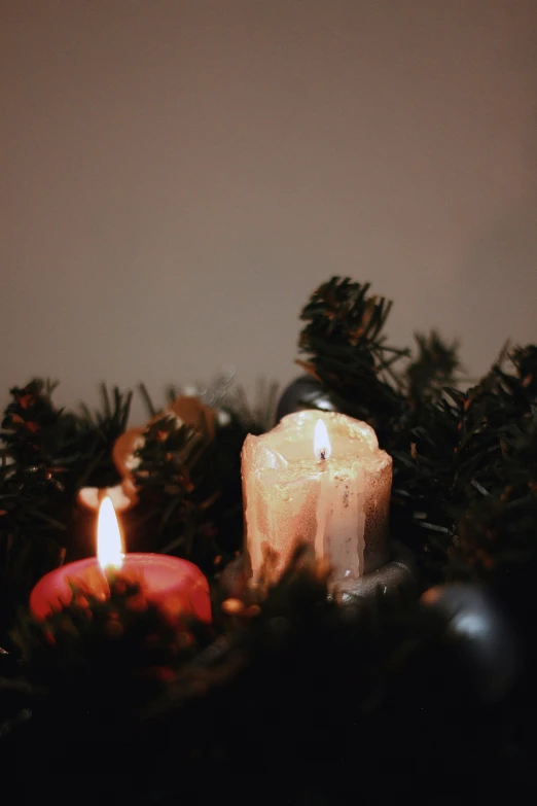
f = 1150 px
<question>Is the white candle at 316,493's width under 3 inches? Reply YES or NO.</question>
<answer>YES</answer>
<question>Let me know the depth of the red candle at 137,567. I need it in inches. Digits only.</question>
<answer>17.1</answer>
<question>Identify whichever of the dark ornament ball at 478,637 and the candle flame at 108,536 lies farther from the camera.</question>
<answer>candle flame</answer>
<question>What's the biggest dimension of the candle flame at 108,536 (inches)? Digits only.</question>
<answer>1.1</answer>
